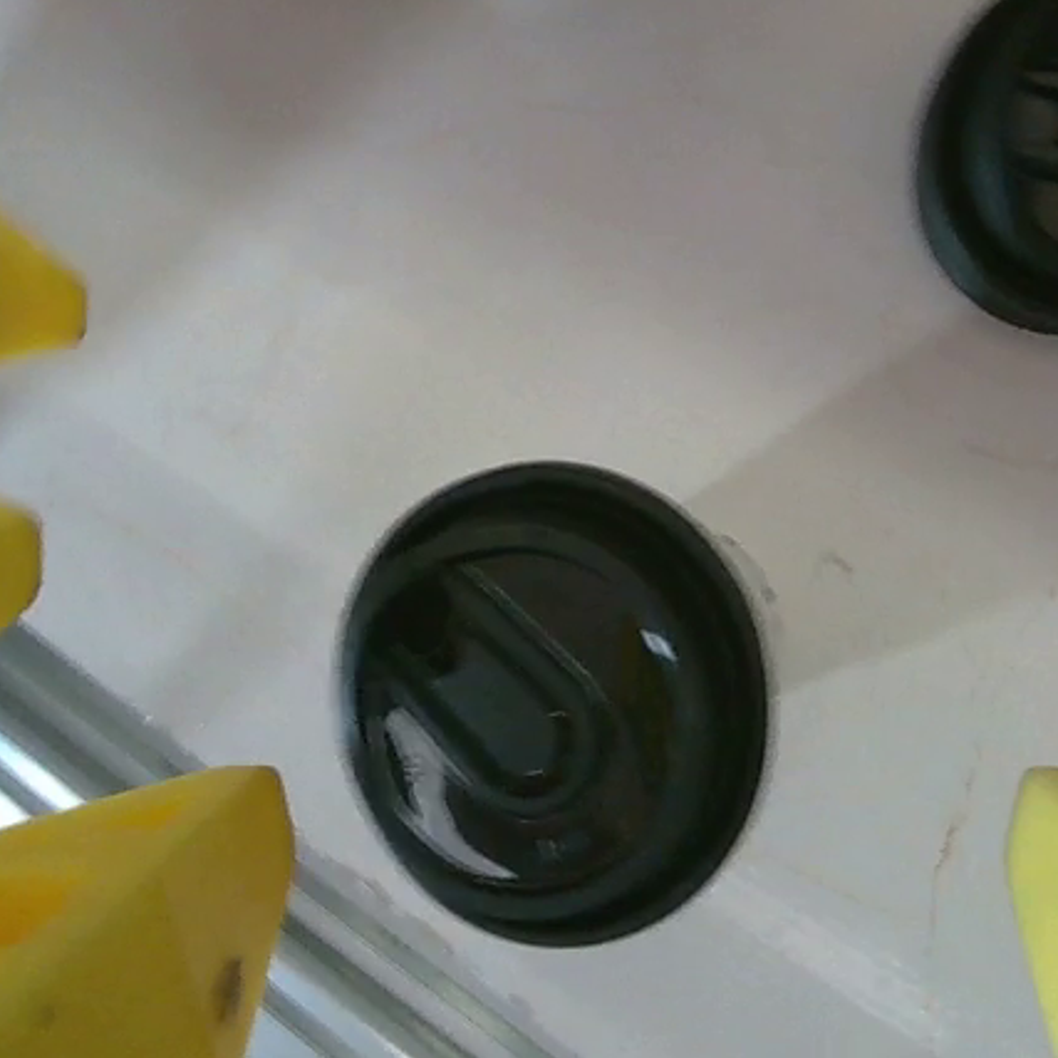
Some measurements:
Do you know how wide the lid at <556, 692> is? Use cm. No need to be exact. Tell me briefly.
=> Just about 8 cm.
